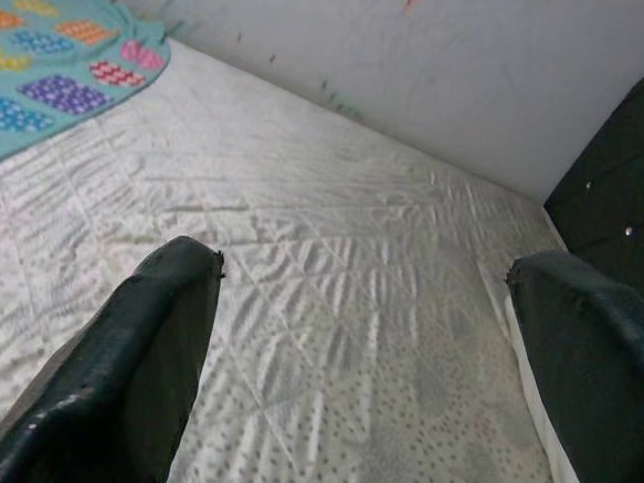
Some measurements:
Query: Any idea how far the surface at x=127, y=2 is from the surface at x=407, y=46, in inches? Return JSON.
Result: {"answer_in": 35.2}
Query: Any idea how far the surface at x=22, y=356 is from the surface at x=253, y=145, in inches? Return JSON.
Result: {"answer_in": 27.5}
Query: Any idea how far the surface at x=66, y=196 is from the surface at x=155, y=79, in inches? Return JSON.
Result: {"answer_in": 22.2}
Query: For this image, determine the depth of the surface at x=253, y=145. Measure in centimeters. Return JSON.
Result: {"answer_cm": 106.6}
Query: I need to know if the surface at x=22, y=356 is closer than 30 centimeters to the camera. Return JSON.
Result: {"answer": false}
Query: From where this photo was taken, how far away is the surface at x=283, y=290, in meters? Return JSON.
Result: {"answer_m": 0.711}
